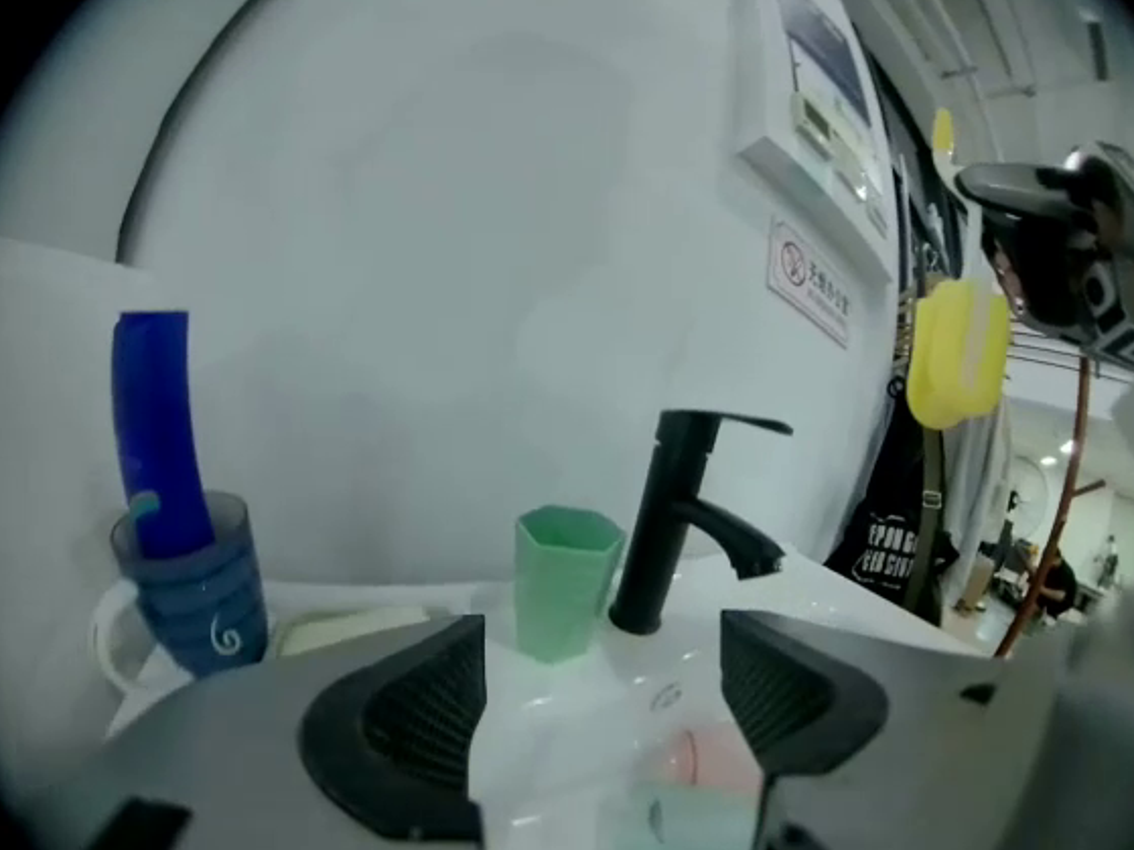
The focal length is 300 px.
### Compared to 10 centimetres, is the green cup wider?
no

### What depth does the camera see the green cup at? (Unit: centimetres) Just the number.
16.6

